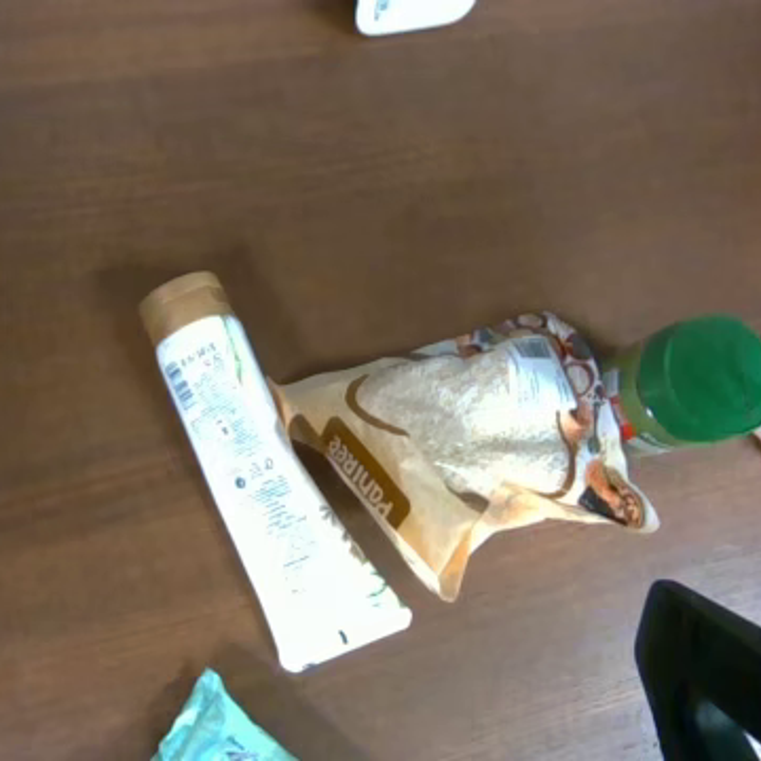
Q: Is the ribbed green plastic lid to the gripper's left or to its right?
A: right
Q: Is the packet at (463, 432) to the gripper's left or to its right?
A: right
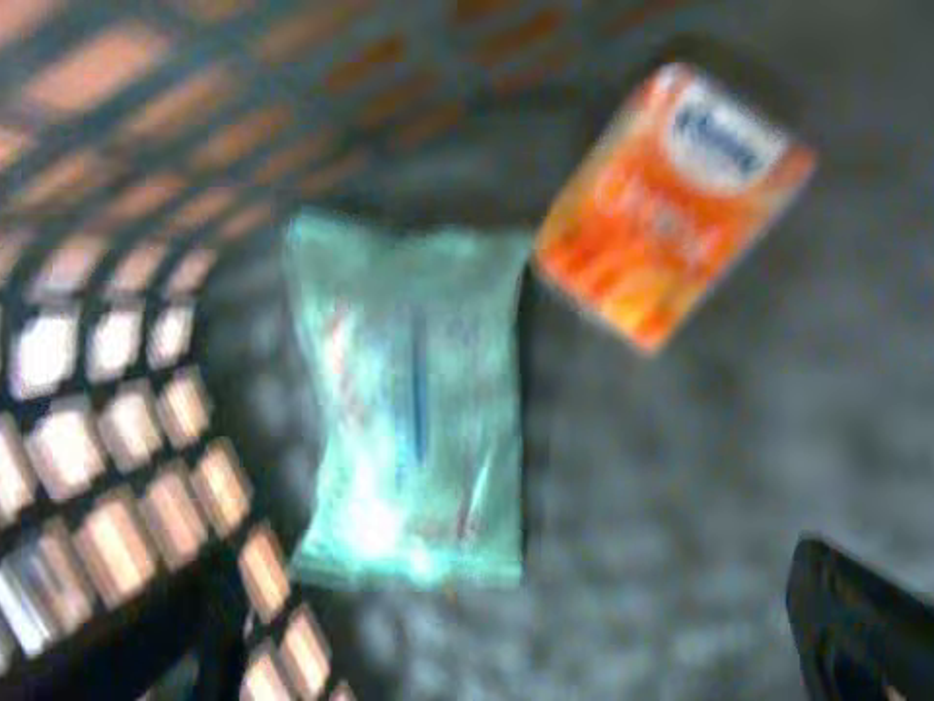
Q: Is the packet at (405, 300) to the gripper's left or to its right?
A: left
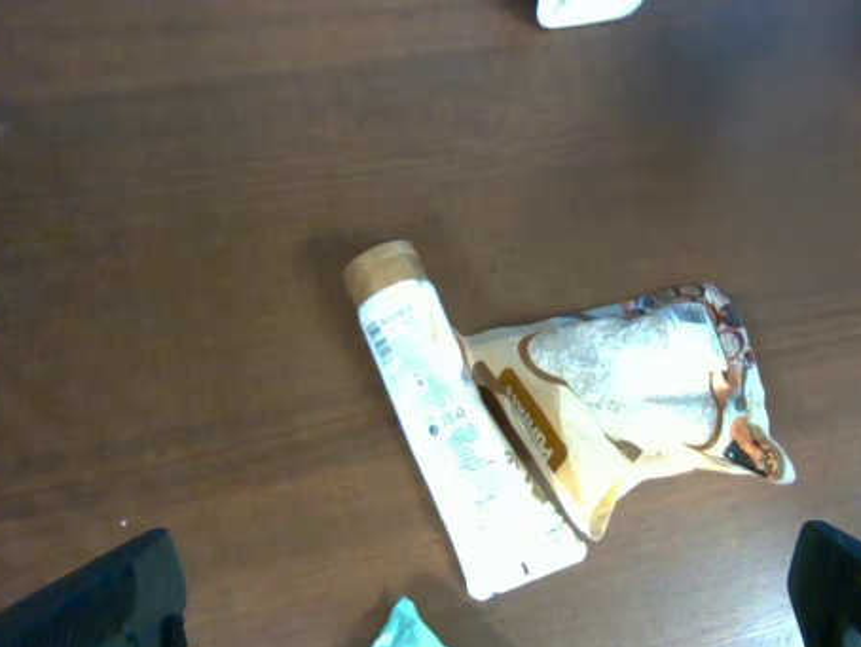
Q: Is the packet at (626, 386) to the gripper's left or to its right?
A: right
